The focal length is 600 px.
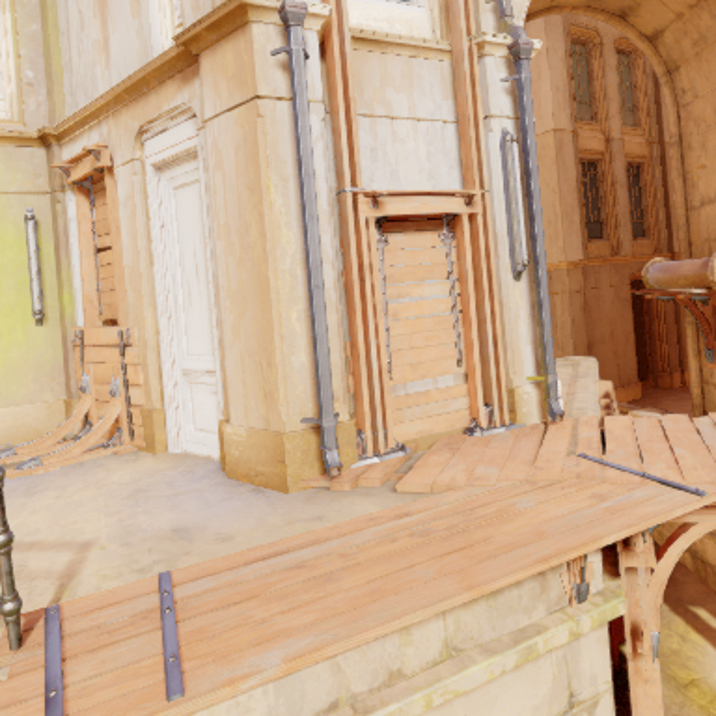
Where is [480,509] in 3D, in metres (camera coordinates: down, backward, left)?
(1.14, -4.70, -0.97)

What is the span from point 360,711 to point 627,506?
7.51 feet

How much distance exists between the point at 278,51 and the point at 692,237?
8932mm

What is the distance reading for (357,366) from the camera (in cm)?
631

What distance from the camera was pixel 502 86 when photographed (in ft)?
21.8

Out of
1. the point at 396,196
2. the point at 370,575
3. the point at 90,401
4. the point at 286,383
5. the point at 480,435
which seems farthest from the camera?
the point at 90,401

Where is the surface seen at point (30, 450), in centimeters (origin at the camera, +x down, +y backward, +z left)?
(116, -897, 436)

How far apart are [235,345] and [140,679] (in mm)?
3613

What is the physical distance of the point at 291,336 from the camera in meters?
5.92

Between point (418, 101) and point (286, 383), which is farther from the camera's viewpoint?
point (418, 101)

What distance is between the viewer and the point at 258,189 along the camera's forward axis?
19.0 ft

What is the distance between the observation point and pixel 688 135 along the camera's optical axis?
10.3m

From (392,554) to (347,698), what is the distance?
3.23 ft

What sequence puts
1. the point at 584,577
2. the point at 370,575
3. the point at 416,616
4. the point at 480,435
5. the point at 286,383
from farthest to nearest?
the point at 480,435
the point at 286,383
the point at 584,577
the point at 370,575
the point at 416,616

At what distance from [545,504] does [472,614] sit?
963mm

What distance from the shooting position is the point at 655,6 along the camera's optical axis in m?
9.45

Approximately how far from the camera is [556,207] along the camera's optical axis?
16.6 m

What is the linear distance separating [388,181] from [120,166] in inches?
153

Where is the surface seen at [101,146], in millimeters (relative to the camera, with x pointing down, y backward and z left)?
(-2923, -8285, 3433)

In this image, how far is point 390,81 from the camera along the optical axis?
6.43 metres

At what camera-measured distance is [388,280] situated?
21.4 ft

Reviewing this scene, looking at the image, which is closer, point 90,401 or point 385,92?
point 385,92

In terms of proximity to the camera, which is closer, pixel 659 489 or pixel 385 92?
pixel 659 489
